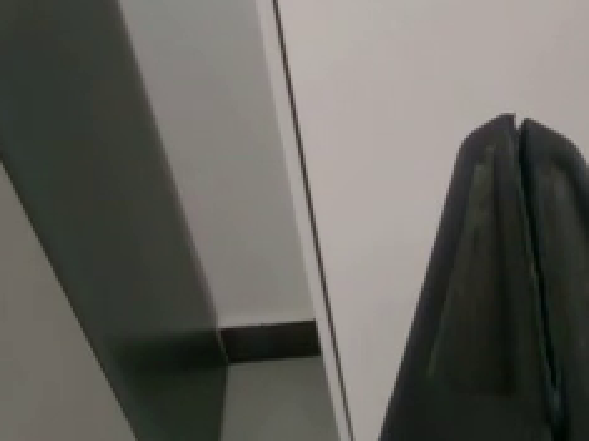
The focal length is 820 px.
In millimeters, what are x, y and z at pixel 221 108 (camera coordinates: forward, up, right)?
(893, 117, -73)

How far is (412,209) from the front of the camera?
60.3cm

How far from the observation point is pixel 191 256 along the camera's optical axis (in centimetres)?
101.0

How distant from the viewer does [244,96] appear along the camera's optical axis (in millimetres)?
880

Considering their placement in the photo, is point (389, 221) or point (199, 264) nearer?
point (389, 221)

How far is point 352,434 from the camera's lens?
825 millimetres

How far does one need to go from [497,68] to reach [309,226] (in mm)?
185

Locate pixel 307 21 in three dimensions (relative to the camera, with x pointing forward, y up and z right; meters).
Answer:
(0.497, 0.118, 0.008)

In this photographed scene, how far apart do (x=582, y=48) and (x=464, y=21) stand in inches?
3.11

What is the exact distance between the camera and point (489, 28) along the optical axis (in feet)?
1.617

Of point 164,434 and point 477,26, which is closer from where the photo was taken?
point 477,26

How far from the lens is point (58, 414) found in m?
0.788

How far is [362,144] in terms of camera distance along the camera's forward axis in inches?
22.10

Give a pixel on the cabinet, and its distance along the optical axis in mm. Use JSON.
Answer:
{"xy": [479, 96], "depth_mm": 529}

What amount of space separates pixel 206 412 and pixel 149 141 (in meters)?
0.350

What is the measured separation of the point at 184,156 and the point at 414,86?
17.97 inches

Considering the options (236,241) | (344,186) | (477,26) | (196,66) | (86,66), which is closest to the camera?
(477,26)

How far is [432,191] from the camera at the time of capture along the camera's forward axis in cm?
58.8
